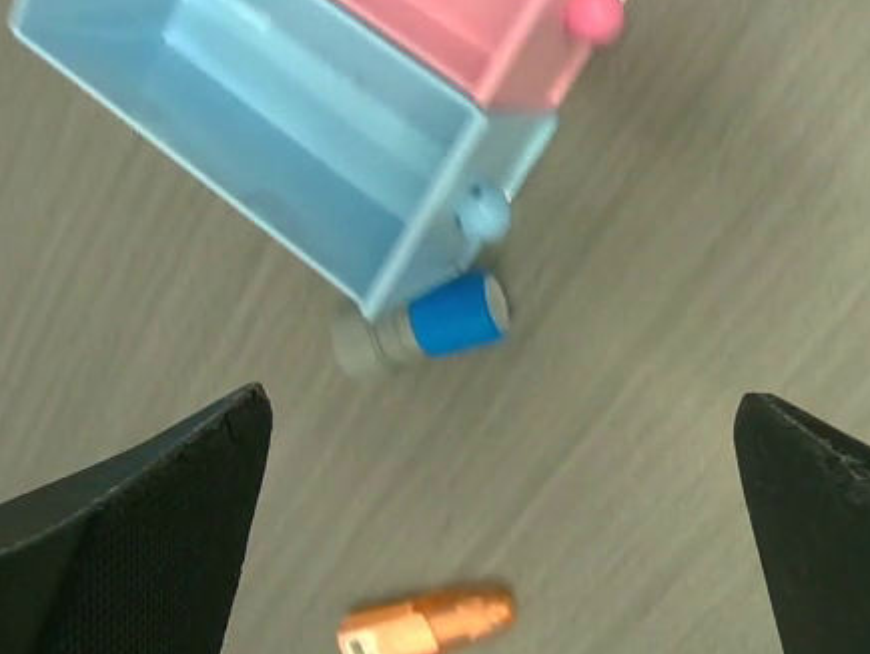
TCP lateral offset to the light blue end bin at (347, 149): Left: 68 mm.
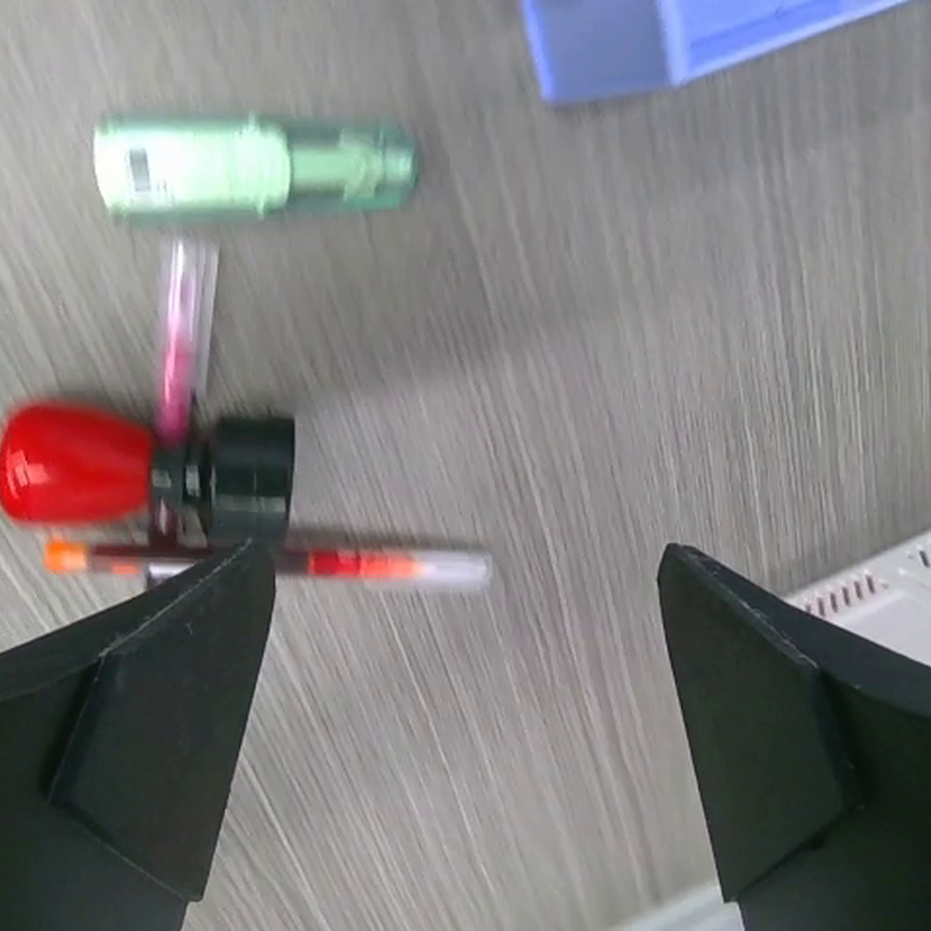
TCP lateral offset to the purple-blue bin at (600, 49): Right: 34 mm.
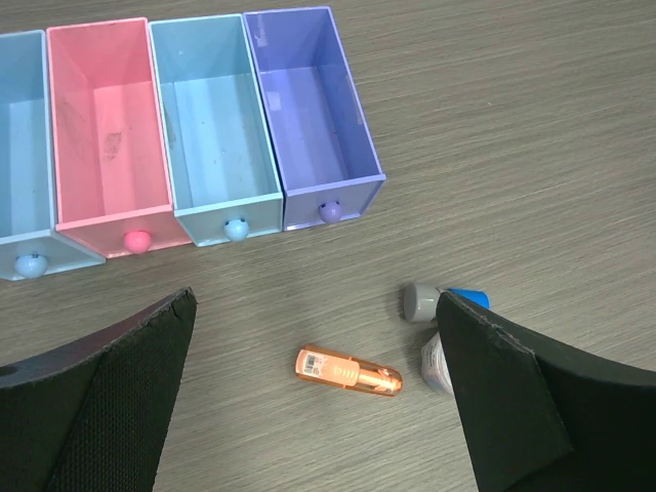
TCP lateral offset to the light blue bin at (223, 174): Left: 88 mm.
